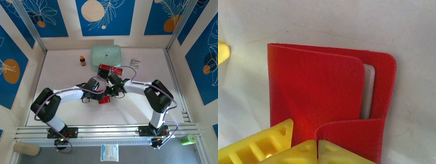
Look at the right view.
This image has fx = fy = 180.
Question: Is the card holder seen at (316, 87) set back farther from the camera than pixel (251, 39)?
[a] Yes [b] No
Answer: b

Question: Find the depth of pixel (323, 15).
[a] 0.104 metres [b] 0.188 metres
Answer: a

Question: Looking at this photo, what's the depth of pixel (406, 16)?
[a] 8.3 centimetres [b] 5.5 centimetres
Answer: a

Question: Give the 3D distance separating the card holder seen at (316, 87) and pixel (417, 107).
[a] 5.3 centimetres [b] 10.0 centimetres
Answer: a

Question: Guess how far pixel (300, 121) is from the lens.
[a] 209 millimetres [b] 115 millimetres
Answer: b

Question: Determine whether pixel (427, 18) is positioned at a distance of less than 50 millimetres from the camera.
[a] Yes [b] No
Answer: b

